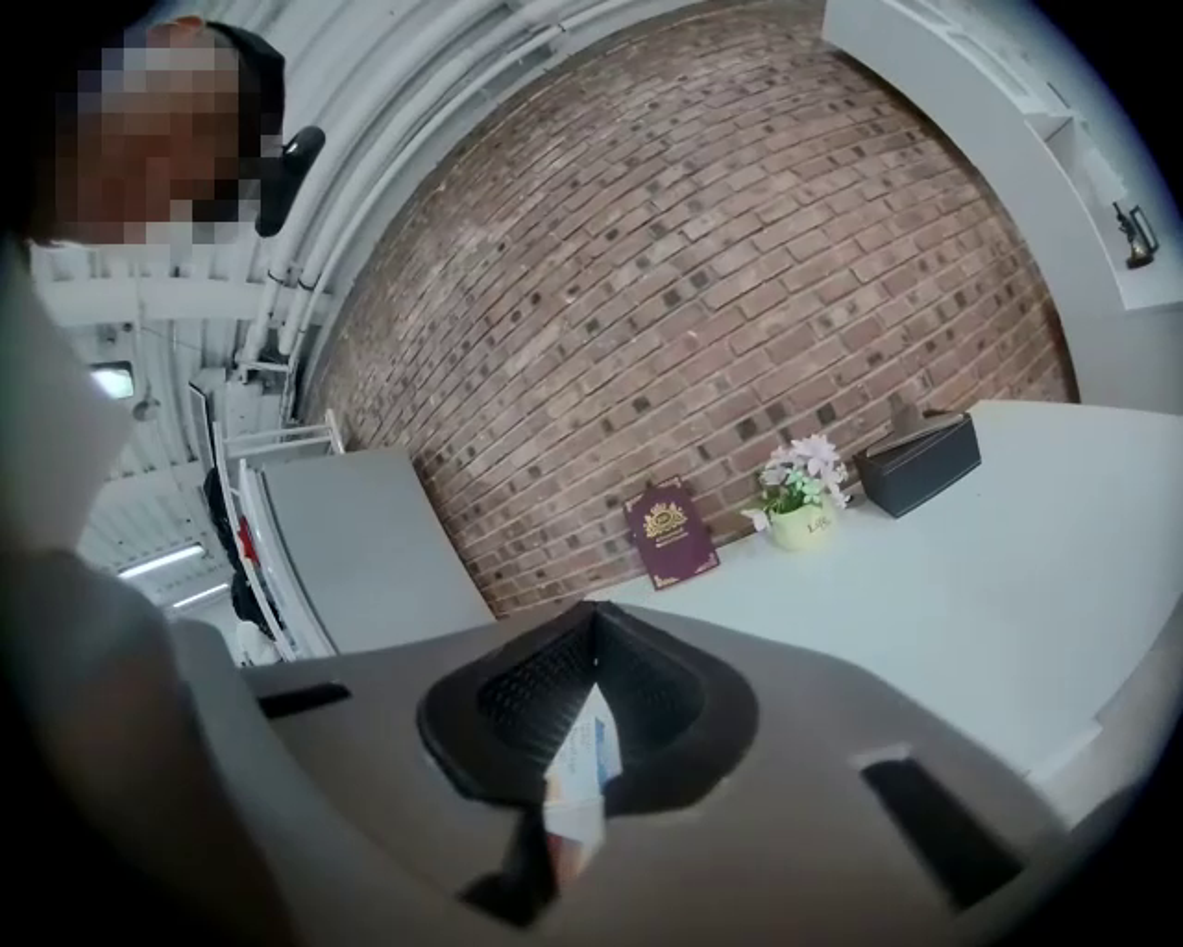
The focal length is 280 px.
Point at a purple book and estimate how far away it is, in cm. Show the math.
Location: (675, 548)
Edges: (649, 488), (689, 578)
Apparent size = √((689 − 649)² + (578 − 488)²) = 98 px
True size ≈ 21.7 cm
Depth = focal length × true size / apparent size = 280 × 21.7 / 98 = 62.0 cm
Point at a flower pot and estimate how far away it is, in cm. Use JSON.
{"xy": [806, 528], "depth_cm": 41.4}
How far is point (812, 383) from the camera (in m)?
0.505
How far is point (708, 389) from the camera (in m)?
0.594
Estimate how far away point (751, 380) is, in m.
0.555
